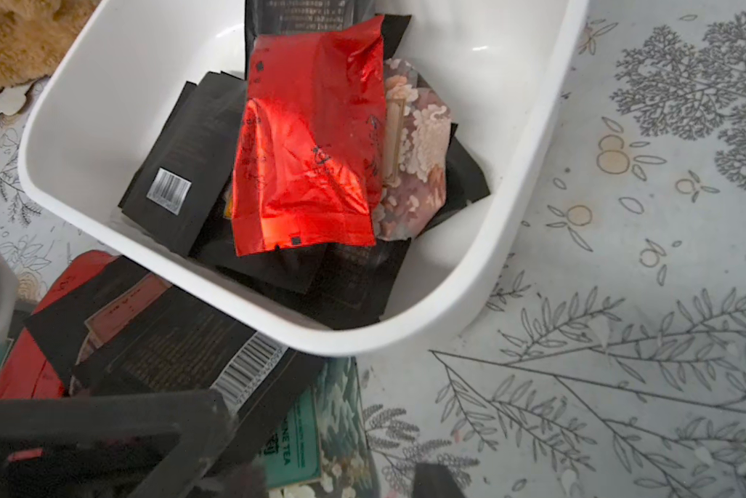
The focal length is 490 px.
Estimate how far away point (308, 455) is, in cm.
18.6
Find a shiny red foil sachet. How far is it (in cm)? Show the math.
Pixel: (309, 189)
Opposite edges: (240, 135), (380, 135)
Size in the image = 380 - 240 = 140 px
Actual size ≈ 5.1 cm
Distance from the camera = focal length * actual size / size in the image = 490 * 5.1 / 140 = 17.9 cm
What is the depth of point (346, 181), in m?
0.166
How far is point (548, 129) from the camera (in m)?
0.138
